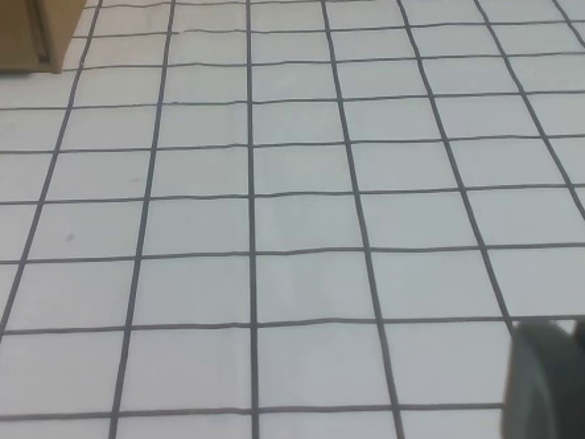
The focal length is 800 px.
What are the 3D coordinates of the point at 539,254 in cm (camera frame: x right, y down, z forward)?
(10.0, 1.4, 32.9)

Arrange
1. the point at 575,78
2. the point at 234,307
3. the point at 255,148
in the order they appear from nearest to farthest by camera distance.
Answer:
the point at 234,307 → the point at 255,148 → the point at 575,78

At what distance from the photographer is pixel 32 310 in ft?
1.008

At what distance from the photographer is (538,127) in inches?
15.73

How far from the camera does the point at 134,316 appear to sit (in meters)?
0.304

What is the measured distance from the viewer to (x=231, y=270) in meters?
0.323

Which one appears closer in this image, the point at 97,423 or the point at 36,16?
the point at 97,423

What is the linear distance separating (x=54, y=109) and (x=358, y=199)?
6.85 inches

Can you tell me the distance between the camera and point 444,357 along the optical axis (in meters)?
0.288

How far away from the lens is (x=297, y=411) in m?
0.270

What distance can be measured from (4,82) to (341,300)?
0.246 metres

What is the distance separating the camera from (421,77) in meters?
0.439

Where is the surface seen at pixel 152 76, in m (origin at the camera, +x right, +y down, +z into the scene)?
(-0.078, -0.080, 0.444)

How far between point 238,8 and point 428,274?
0.258 meters

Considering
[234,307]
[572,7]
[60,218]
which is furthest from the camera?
[572,7]

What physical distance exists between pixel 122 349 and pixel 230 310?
0.142 ft

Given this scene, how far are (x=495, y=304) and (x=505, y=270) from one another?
0.020 metres

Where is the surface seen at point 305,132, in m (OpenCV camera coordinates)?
(0.007, -0.043, 0.399)

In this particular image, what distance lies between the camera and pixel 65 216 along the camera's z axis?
1.151ft

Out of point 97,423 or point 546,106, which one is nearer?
point 97,423

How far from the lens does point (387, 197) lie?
0.358 meters

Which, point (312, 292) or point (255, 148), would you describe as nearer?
point (312, 292)

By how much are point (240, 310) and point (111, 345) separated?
0.050 meters
